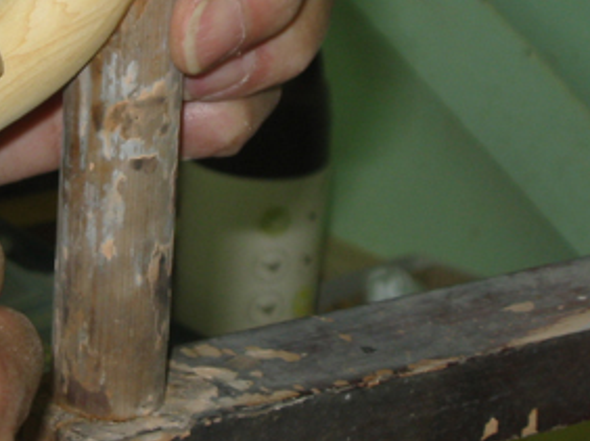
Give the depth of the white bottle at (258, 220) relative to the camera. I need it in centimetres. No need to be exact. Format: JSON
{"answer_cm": 63}
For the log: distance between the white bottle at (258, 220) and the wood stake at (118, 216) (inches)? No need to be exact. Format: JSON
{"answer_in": 13}
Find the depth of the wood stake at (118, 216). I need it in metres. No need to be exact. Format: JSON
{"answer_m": 0.31}
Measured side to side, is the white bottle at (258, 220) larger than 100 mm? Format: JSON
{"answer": false}
